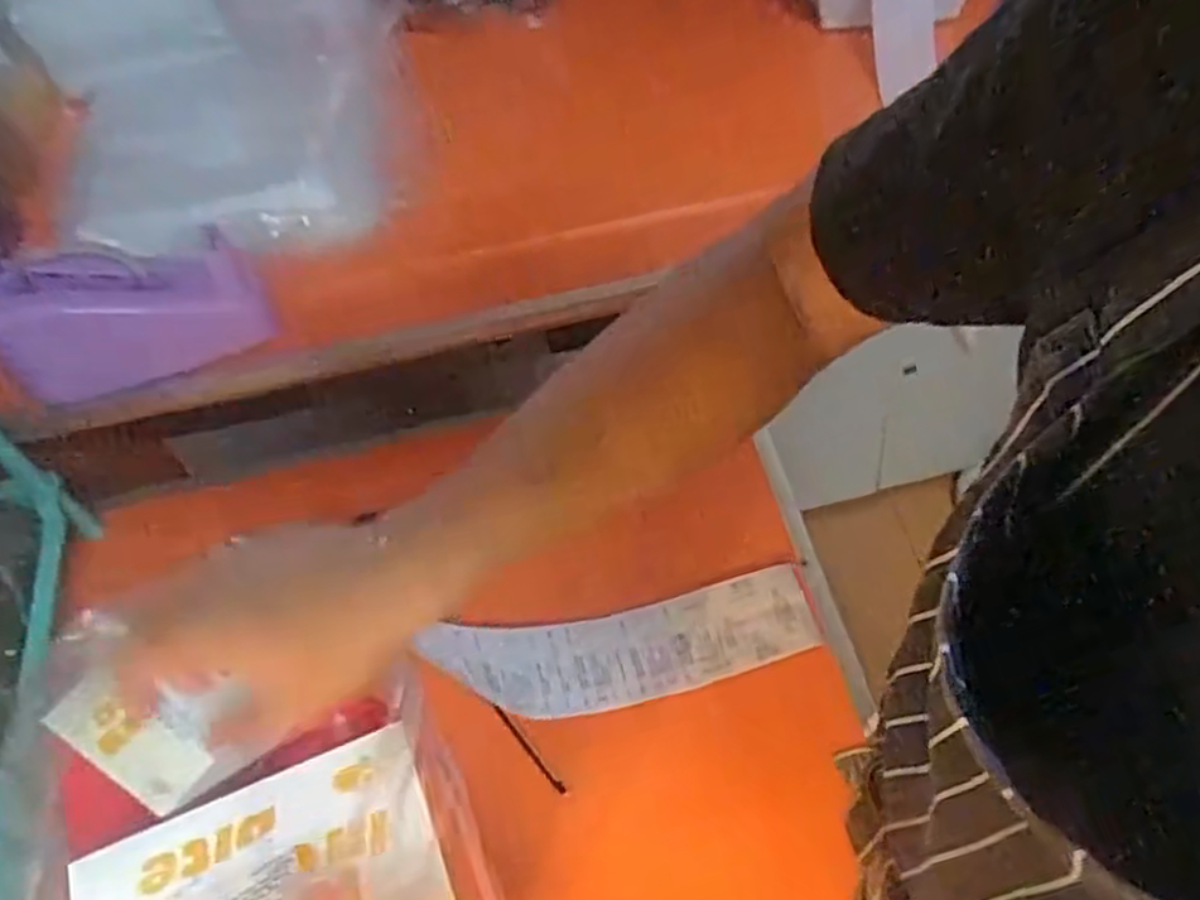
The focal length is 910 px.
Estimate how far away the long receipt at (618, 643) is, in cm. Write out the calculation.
Edges: (423, 661), (807, 593)
True size ≈ 29.6 cm
Size in pixels = √((807 - 423)² + (661 - 593)²) = 390 px
Distance from the camera = focal length × true size / size in pixels = 910 × 29.6 / 390 = 69.1 cm
